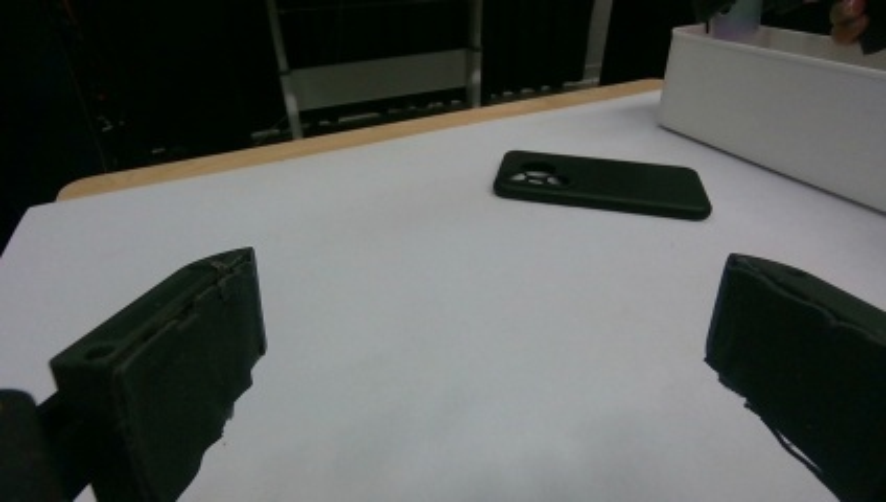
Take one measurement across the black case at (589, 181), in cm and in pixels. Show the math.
True span ≈ 16.0 cm
Endpoints: (500, 171), (705, 195)
Apparent span = sqrt((705 - 500)^2 + (195 - 171)^2) = 206 px
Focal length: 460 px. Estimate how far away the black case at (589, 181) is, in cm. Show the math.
Distance = focal length * true span / apparent span = 460 * 16.0 / 206 = 35.7 cm
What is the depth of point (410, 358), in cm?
23.2
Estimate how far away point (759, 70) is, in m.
0.377
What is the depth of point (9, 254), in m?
0.310
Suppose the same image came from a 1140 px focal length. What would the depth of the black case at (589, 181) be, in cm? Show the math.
Distance = focal length * true span / apparent span = 1140 * 16.0 / 206 = 88.5 cm
